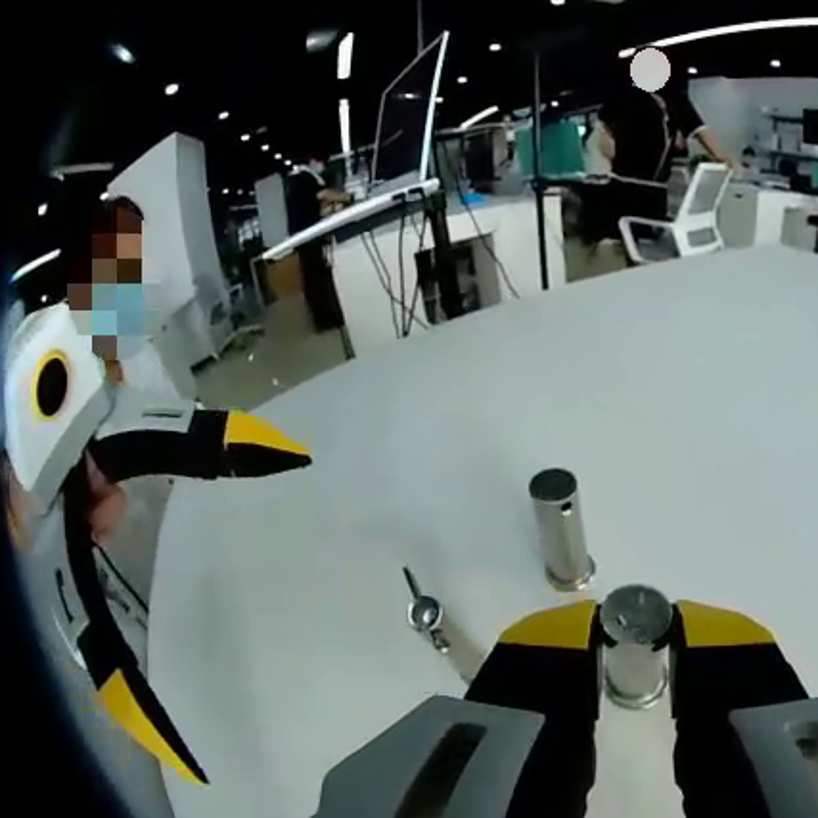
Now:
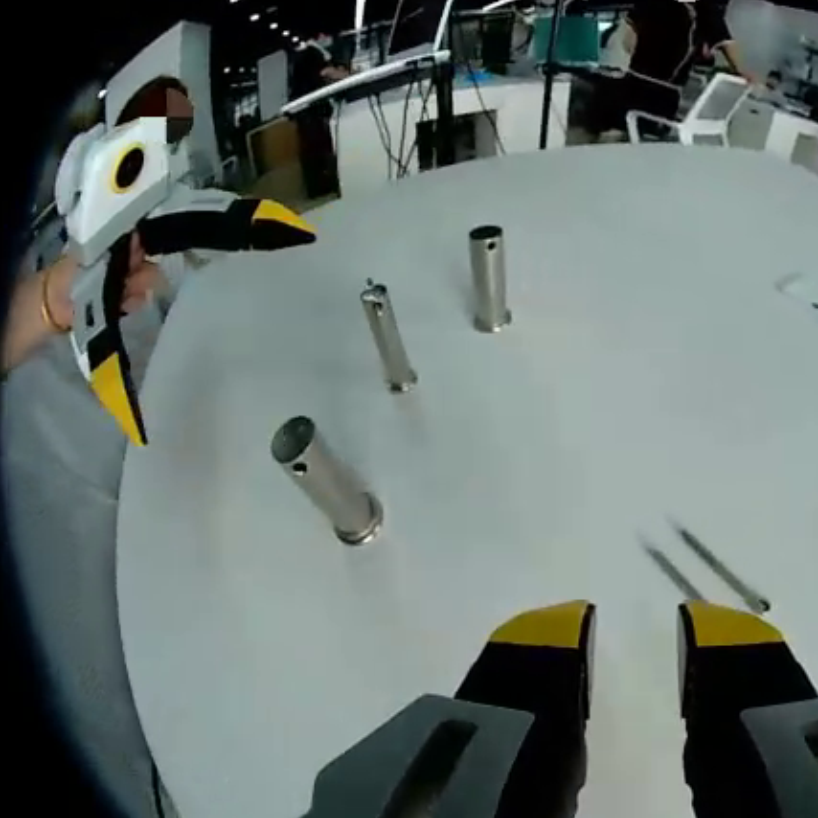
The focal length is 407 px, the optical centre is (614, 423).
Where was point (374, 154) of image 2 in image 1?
[376, 293]
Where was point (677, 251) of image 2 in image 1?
[750, 416]
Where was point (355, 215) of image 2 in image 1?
[364, 385]
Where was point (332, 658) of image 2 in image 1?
out of view
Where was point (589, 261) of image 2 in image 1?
[659, 453]
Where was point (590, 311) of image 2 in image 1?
[684, 534]
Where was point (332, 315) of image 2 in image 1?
[357, 551]
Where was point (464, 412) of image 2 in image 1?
hidden
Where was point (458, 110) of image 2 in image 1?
[455, 236]
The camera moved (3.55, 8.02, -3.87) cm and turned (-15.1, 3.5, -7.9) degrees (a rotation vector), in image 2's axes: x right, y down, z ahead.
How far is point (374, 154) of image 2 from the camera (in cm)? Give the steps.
In image 1: (376, 293)
Lens distortion: too large to triangulate
Depth by eye: about 126.4 cm
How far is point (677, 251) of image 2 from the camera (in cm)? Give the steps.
In image 1: (750, 416)
Lens distortion: too large to triangulate
Depth by eye: about 33.0 cm
